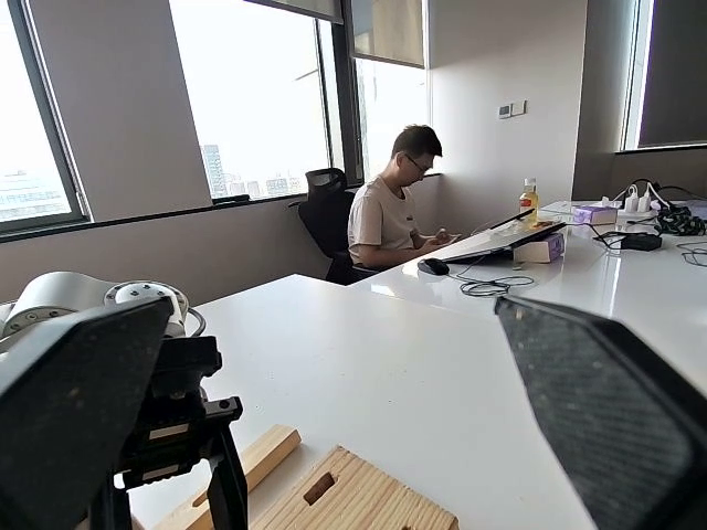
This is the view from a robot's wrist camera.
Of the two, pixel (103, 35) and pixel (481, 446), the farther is pixel (103, 35).
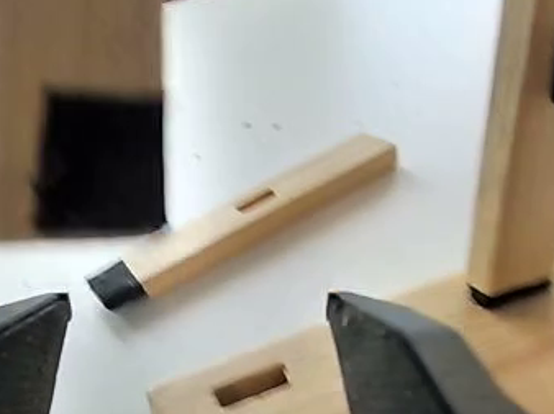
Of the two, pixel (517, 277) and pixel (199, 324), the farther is pixel (199, 324).
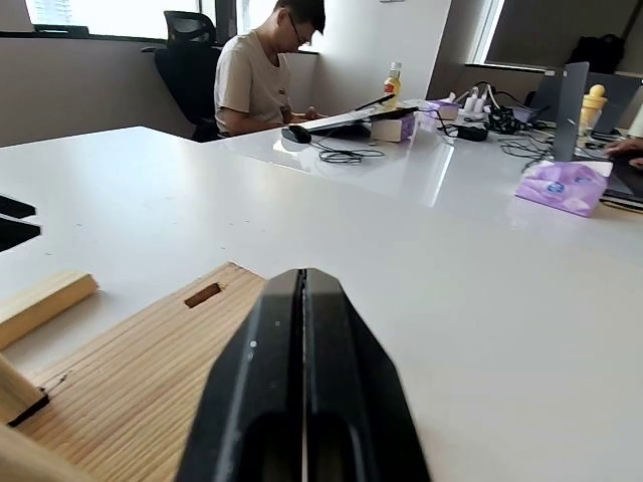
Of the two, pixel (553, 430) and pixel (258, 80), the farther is pixel (258, 80).
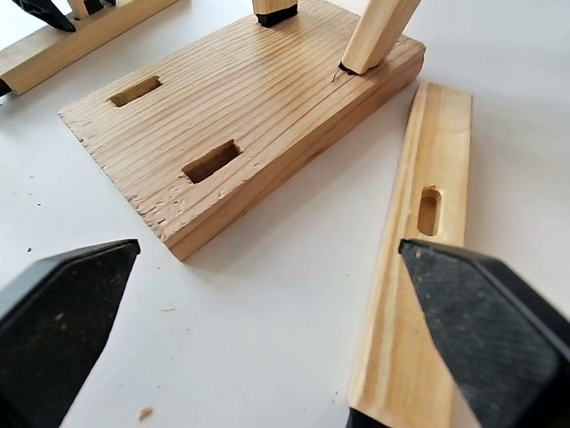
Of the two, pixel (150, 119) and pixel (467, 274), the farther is pixel (150, 119).
